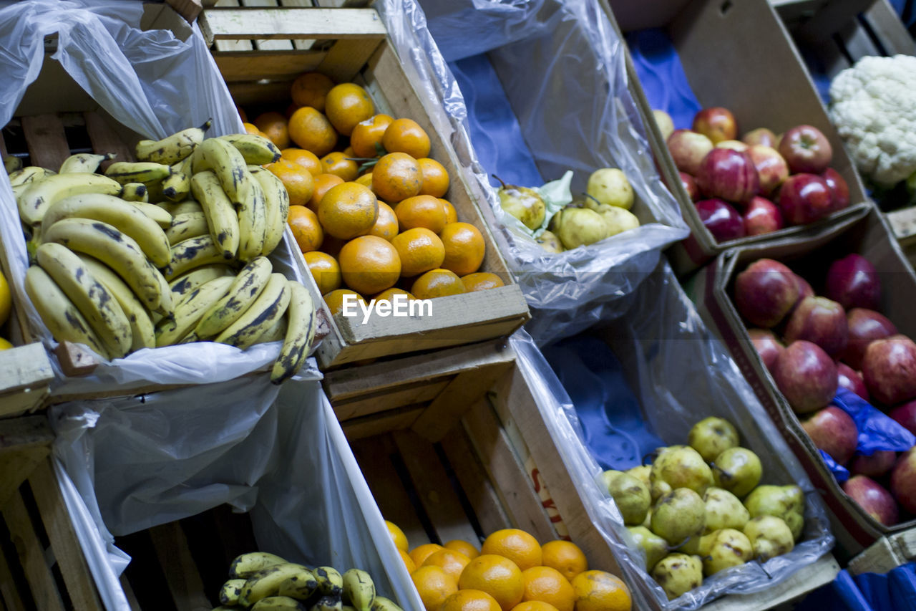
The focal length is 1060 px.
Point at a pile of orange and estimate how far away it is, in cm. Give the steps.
Position in the image: (368, 199)
Opposite edges: (291, 91), (447, 294)
Size in pixels = √((447 - 291)² + (294 - 91)²) = 256 px
Physical size ≈ 34.4 cm
Distance = focal length · physical size / size in pixels = 1060 · 34.4 / 256 = 142.4 cm
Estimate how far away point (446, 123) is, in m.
1.54
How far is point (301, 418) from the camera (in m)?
1.28
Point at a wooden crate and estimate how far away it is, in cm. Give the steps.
Position in the image: (395, 98)
Opposite edges: (280, 7), (464, 343)
Size in pixels = √((464 - 280)² + (343 - 7)²) = 383 px
Physical size ≈ 53.5 cm
Distance = focal length · physical size / size in pixels = 1060 · 53.5 / 383 = 148.1 cm
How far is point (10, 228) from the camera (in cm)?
106.9
